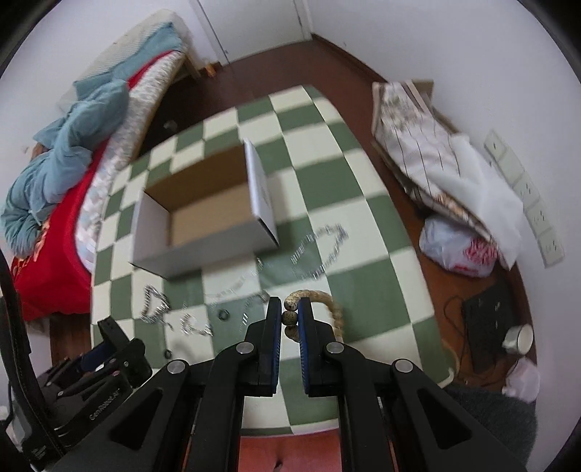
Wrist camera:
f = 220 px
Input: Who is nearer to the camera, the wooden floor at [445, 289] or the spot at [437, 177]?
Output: The spot at [437, 177]
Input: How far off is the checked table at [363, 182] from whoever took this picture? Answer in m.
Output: About 0.276 m
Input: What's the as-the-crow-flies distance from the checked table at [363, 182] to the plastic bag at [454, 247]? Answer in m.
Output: About 0.446 m
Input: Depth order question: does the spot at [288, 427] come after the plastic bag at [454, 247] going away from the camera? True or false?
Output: False
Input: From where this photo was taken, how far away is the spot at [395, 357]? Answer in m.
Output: About 0.194 m
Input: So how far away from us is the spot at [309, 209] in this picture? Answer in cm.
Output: About 27.9 cm
